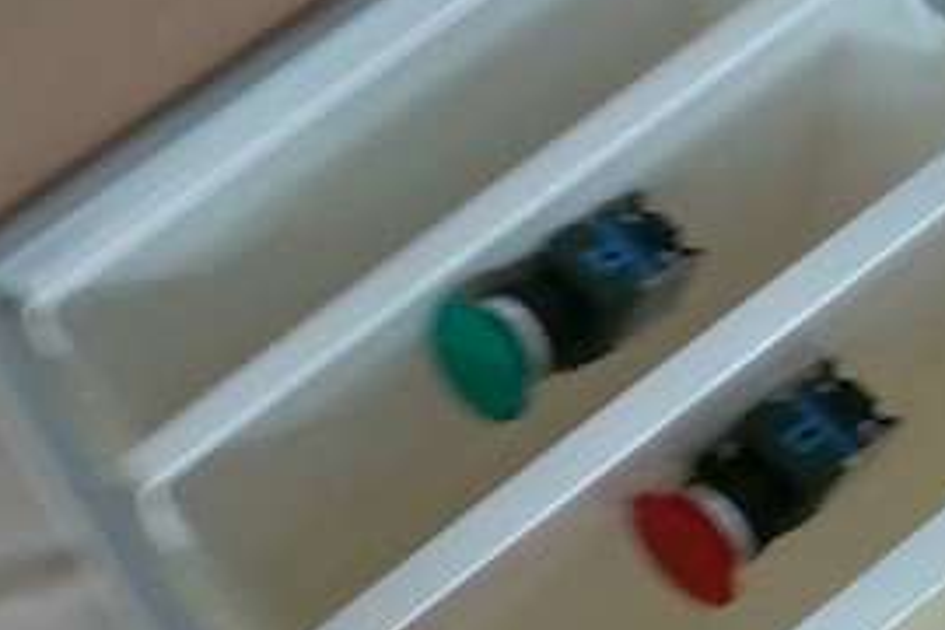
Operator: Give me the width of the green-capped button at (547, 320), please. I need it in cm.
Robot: 3.2 cm
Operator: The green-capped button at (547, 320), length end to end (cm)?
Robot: 7.1 cm
